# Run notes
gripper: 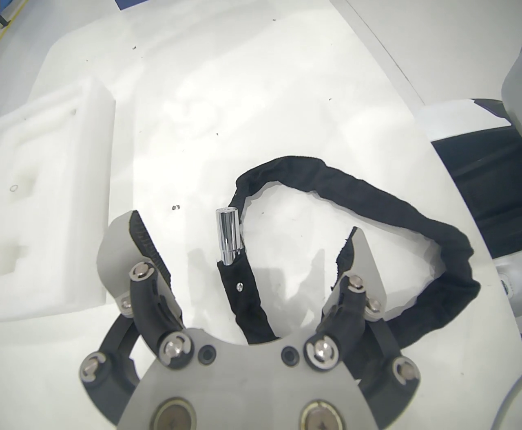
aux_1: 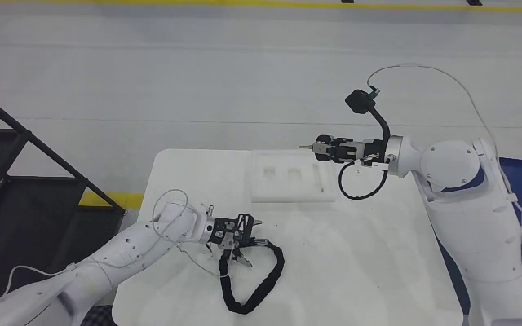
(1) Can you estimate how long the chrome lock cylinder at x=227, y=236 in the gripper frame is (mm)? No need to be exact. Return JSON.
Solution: {"answer_mm": 46}
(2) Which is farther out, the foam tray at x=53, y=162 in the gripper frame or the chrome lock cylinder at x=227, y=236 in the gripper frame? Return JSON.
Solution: {"answer": "foam tray"}
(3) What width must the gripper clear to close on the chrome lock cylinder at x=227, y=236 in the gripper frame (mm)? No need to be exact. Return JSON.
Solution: {"answer_mm": 20}
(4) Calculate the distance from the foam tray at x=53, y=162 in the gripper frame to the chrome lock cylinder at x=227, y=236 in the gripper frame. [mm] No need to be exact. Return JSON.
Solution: {"answer_mm": 239}
